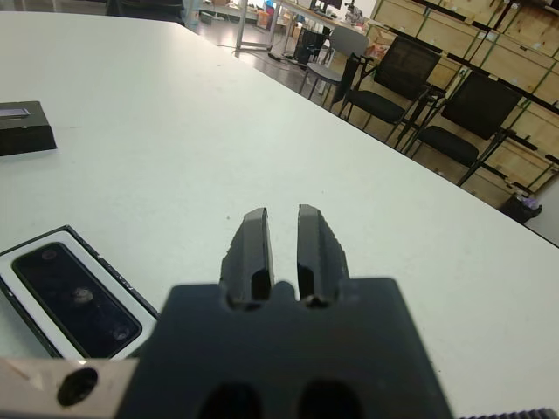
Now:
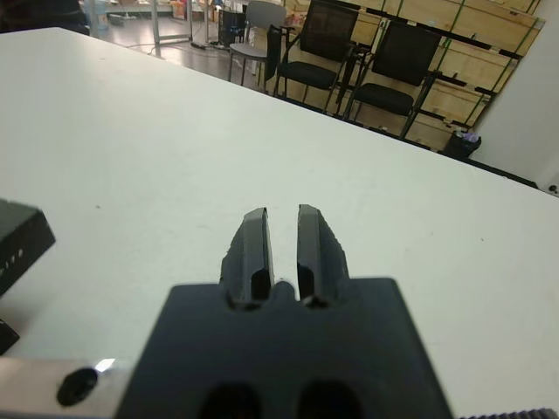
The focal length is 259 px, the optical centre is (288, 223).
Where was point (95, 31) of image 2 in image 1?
[188, 25]
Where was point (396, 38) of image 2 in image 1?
[473, 89]
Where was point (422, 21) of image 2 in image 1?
[504, 77]
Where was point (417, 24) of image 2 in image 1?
[499, 79]
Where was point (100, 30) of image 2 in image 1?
[191, 25]
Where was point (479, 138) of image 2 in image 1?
[539, 206]
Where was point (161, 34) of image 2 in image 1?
[243, 39]
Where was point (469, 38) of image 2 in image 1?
[550, 105]
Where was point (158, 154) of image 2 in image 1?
[272, 176]
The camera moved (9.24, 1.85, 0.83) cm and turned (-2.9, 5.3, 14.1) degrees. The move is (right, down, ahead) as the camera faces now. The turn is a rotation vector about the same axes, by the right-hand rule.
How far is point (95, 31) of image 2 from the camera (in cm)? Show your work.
Same point in image 1: (188, 25)
Lens distortion: too large to triangulate
Depth ≈ 272.4 cm
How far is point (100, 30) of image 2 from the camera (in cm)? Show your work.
Same point in image 1: (191, 25)
Lens distortion: too large to triangulate
Depth ≈ 284.0 cm
